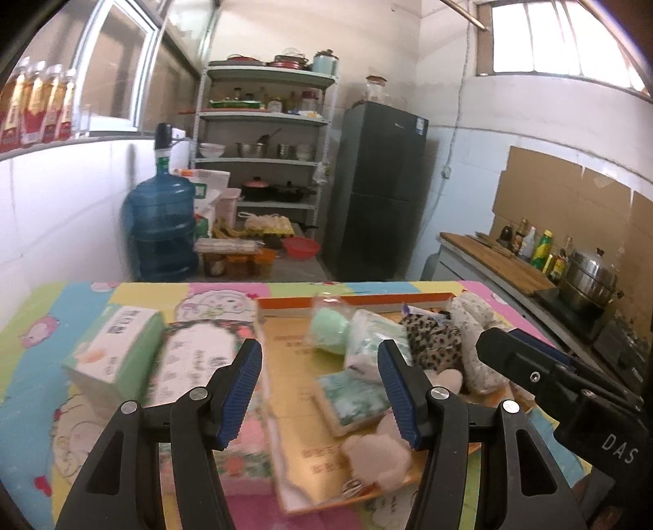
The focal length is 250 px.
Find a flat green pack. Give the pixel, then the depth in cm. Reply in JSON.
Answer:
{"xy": [350, 398], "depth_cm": 17.9}

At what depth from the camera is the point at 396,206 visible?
1909 mm

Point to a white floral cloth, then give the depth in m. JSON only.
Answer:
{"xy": [473, 321], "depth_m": 0.189}

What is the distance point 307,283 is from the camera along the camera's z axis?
0.405 m

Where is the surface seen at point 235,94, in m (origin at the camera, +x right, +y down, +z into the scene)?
(-0.699, -1.499, 1.547)

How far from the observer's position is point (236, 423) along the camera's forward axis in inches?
2.93

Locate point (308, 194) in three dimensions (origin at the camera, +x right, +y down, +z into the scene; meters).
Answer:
(-0.109, -0.679, 1.933)

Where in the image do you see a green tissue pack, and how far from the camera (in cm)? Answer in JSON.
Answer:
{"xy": [369, 342], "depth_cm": 19.9}

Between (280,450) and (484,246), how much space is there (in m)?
1.312

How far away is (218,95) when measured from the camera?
1536 millimetres

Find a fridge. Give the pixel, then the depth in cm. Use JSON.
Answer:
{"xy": [379, 188], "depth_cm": 179.6}

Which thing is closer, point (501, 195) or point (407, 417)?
point (407, 417)

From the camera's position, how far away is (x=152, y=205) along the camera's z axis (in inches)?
28.11

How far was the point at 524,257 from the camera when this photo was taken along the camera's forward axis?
106.8 centimetres

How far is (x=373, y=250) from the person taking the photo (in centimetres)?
204.7

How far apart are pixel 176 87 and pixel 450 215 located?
231.1 centimetres

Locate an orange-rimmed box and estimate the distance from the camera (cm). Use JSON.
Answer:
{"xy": [355, 299], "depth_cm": 32.0}

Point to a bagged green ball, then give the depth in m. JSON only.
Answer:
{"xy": [328, 328], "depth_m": 0.248}

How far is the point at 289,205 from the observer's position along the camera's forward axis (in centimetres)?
189.8

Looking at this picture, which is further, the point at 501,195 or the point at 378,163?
the point at 378,163

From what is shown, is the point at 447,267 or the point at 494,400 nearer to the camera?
the point at 494,400

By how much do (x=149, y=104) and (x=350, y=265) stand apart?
73.56 inches

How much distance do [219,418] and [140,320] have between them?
15.6 centimetres
